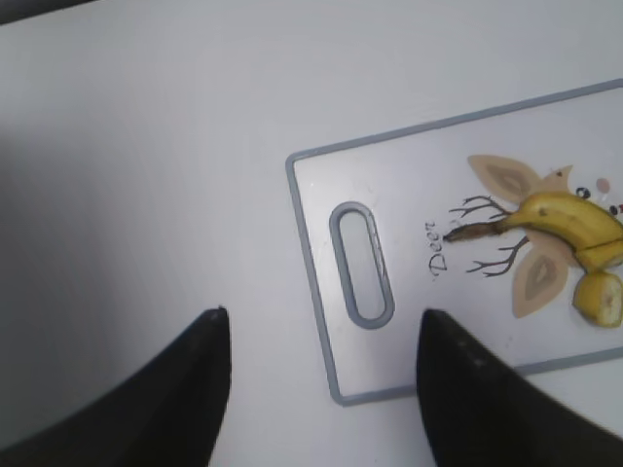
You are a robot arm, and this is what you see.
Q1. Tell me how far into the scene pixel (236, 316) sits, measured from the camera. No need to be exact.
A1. Close to 0.42m.

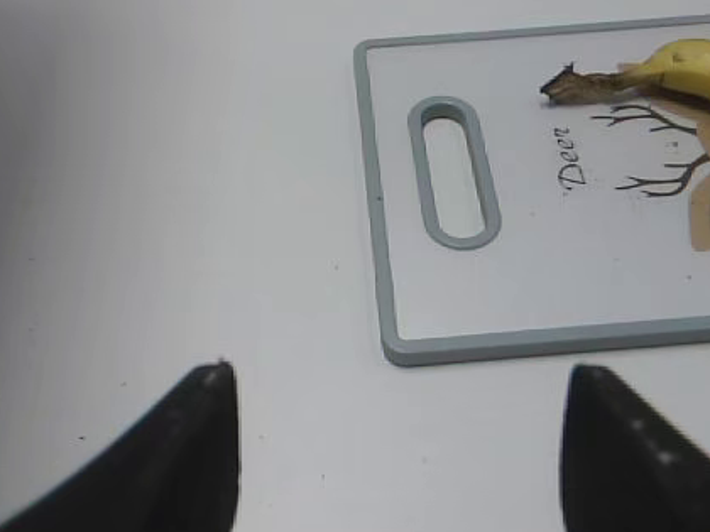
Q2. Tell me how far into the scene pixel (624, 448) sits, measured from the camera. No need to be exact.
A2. Close to 0.09m.

